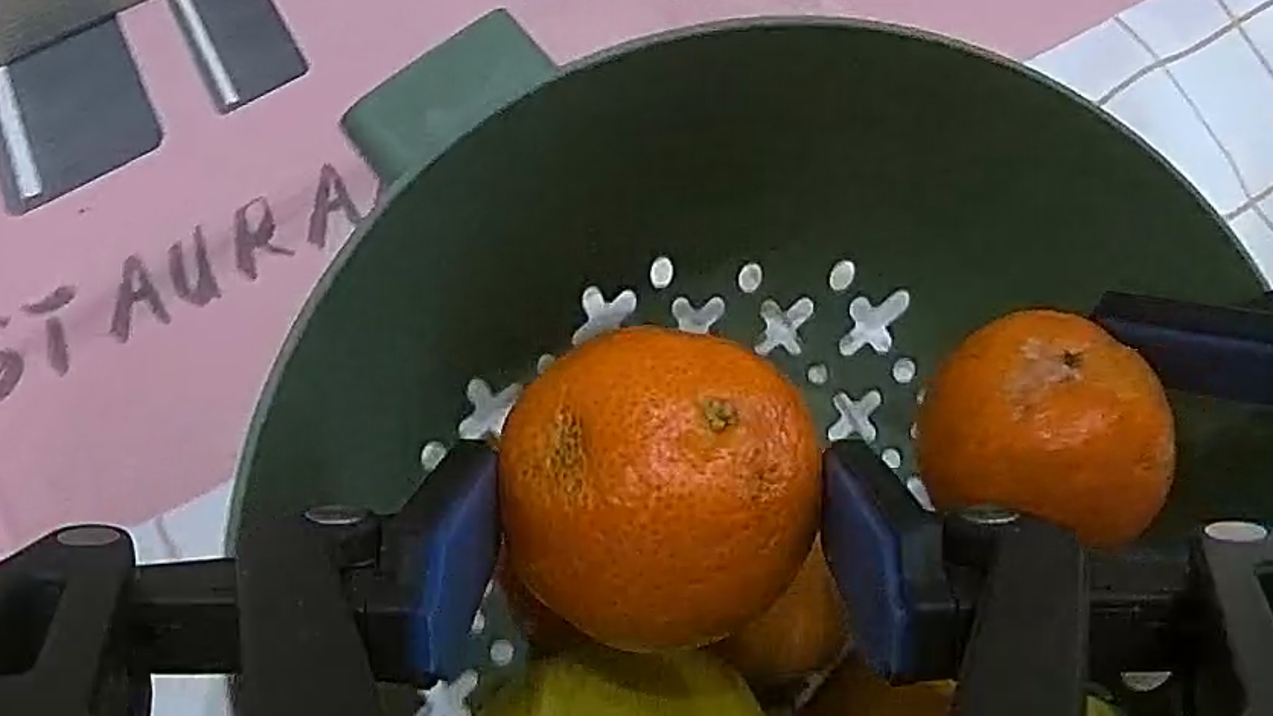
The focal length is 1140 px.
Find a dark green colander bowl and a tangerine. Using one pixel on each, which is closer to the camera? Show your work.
Dark green colander bowl: at (745, 127), depth ~ 21.0 cm
Tangerine: at (661, 485), depth ~ 13.0 cm
Compare the depths: 13.0 < 21.0
Closer to the camera: tangerine
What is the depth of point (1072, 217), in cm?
21.6
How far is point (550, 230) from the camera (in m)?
0.207
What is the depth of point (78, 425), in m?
0.214
